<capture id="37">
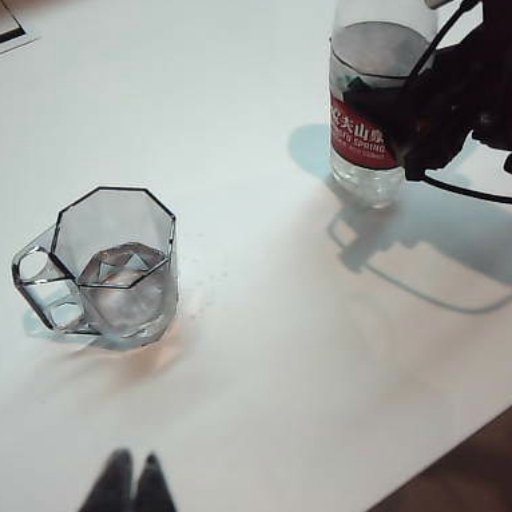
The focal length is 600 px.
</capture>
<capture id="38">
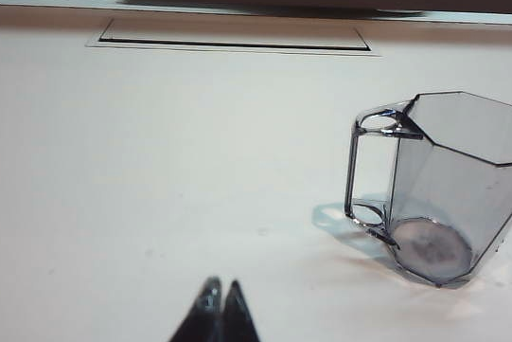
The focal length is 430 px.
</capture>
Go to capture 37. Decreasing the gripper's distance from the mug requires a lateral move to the left.
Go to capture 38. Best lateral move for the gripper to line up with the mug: right.
